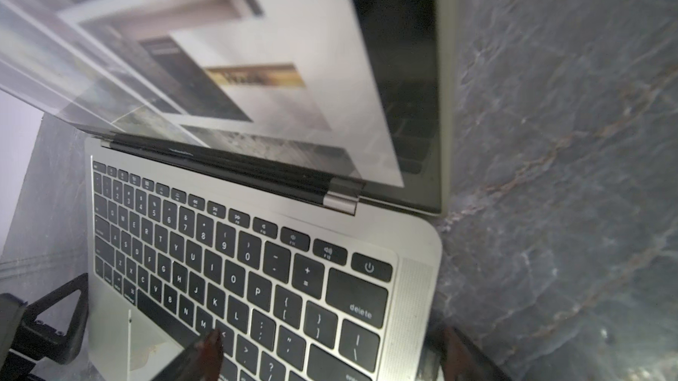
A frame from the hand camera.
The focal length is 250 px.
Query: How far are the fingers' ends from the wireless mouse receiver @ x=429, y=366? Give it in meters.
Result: 0.041 meters
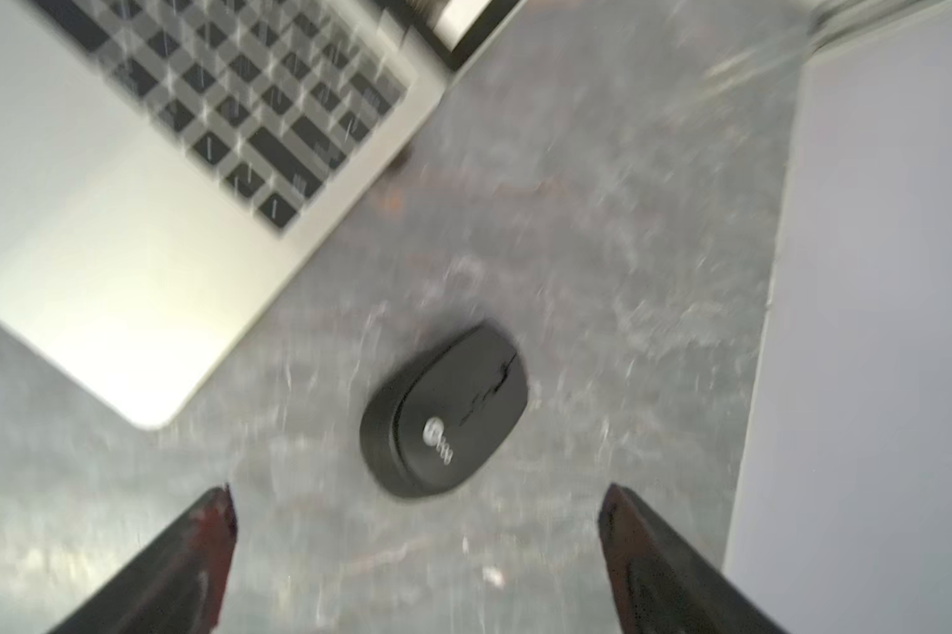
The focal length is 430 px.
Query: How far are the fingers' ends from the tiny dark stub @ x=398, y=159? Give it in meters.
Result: 0.176 meters
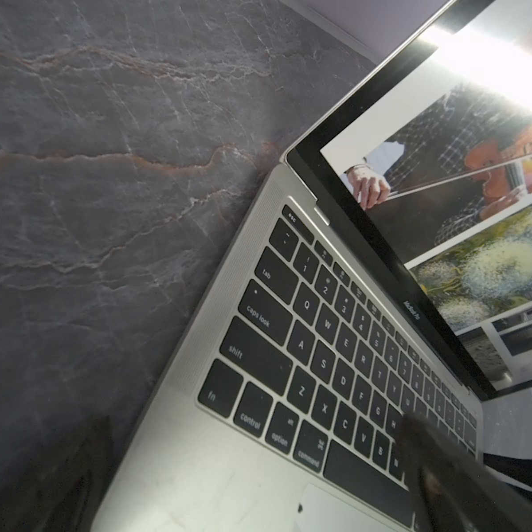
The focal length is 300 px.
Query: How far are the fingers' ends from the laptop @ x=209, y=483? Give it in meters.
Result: 0.033 meters
